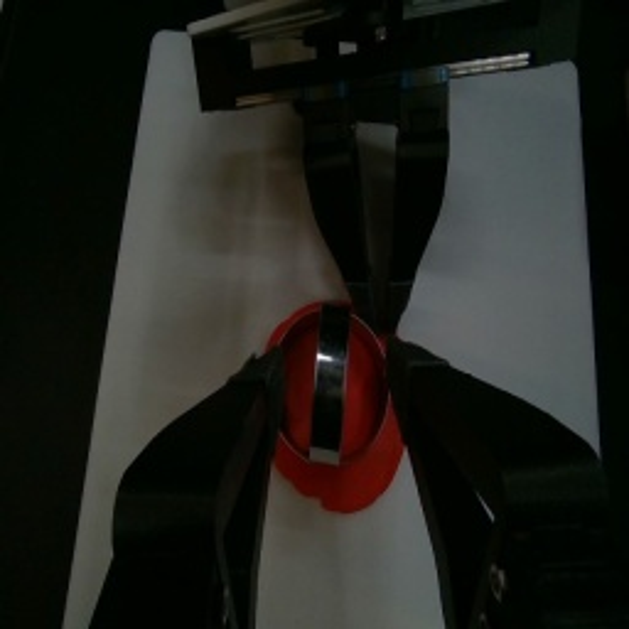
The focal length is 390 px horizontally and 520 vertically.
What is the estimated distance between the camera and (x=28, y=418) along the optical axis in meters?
0.218

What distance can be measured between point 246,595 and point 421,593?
0.135 meters

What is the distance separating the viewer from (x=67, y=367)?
22.4cm

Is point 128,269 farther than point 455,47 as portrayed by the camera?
Yes

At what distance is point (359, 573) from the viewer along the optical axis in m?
0.200

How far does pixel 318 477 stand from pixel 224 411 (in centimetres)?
11.5

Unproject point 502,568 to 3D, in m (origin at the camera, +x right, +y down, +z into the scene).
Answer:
(0.036, 0.036, 0.073)

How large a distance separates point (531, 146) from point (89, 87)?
0.296 metres

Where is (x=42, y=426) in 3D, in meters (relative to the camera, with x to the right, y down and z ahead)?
(-0.154, 0.048, 0.217)

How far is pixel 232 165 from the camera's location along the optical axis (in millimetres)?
246

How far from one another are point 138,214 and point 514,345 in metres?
0.236

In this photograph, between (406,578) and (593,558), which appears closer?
(593,558)

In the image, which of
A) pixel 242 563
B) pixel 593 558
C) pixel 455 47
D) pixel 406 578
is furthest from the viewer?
pixel 406 578

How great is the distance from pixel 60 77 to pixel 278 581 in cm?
28.2

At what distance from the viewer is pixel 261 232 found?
237 mm

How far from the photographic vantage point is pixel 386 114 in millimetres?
249

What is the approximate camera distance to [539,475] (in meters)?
0.071

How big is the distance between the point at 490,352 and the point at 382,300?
0.066m

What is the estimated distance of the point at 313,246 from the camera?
0.234 m

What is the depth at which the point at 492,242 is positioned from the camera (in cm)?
23.4

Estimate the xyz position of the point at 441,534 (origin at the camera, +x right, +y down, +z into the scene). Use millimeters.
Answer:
(35, 44, 103)

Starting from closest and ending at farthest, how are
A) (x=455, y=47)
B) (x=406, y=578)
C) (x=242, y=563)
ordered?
(x=242, y=563), (x=455, y=47), (x=406, y=578)

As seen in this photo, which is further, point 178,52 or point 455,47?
point 178,52
